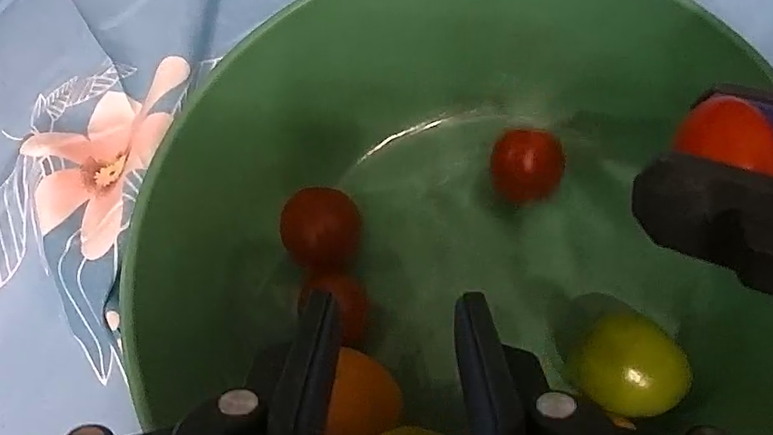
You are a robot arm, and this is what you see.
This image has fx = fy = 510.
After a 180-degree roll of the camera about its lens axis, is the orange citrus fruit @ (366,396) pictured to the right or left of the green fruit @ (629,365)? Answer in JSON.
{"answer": "right"}
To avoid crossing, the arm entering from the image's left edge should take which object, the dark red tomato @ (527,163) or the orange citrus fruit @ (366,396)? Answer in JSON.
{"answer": "the orange citrus fruit"}
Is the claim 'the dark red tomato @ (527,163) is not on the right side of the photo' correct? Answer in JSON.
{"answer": "no"}
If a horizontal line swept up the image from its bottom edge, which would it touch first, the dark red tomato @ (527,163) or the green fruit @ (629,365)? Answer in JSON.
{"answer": "the green fruit"}
